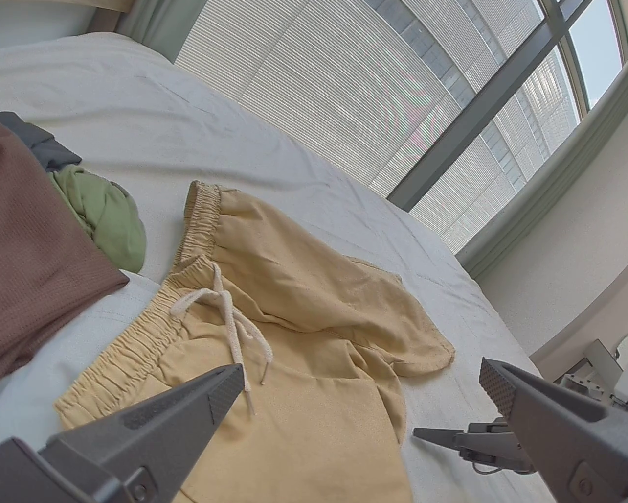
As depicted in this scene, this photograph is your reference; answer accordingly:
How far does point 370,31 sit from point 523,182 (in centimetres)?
153.7

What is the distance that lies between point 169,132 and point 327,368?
47.2 centimetres

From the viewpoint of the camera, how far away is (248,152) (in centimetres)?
58.2

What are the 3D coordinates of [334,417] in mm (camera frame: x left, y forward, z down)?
(-14, 214, 155)

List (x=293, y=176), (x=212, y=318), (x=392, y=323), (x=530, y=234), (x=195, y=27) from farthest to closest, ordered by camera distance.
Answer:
(x=530, y=234)
(x=195, y=27)
(x=293, y=176)
(x=392, y=323)
(x=212, y=318)

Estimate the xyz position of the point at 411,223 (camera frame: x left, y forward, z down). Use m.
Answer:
(-0.488, 1.213, -0.143)

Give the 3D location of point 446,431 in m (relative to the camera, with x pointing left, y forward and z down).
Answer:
(-0.141, 0.227, 0.209)

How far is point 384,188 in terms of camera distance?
144.3cm

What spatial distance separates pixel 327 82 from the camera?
1016 millimetres

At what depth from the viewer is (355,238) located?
1.961ft

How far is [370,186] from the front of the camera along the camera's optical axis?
1413 millimetres

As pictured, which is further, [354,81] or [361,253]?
[354,81]

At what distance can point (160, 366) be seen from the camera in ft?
0.482

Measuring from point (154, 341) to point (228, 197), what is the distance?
0.599 feet

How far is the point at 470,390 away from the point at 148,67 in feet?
3.700

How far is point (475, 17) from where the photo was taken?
2.741ft

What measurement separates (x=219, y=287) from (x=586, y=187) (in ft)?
8.183

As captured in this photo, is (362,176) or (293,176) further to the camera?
(362,176)

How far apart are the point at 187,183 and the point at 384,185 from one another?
127.0 cm

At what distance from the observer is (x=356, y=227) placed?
65.9 centimetres

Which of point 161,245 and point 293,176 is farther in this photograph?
point 293,176

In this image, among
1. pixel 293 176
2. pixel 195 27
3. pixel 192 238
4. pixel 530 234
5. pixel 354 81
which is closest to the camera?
pixel 192 238

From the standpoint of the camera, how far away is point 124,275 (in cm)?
17.8
